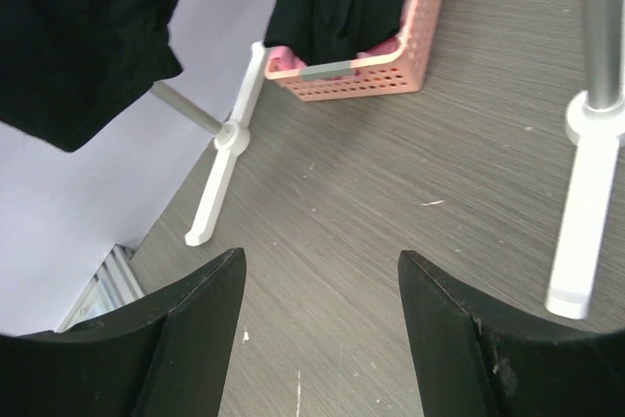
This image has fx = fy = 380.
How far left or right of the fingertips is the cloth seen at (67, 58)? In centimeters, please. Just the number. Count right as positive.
-25
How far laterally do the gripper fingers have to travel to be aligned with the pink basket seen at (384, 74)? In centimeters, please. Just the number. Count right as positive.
7
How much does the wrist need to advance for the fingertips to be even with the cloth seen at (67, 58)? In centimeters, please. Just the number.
26
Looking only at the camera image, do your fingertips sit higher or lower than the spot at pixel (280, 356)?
higher
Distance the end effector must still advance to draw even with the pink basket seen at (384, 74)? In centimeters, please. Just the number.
34
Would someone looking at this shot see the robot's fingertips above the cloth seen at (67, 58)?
no
